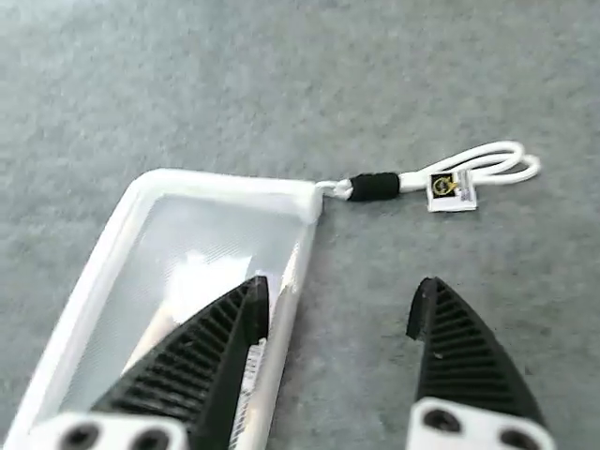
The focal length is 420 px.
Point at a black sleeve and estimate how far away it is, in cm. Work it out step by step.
Pixel: (376, 186)
Opposite edges: (352, 187), (399, 187)
Size in pixels = 399 - 352 = 47 px
Actual size: about 2.8 cm
Depth = focal length * actual size / size in pixels = 420 * 2.8 / 47 = 25.0 cm
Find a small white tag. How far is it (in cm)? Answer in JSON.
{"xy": [452, 191], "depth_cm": 26.0}
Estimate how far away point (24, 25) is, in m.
0.374
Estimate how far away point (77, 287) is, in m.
0.241
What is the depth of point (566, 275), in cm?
23.2
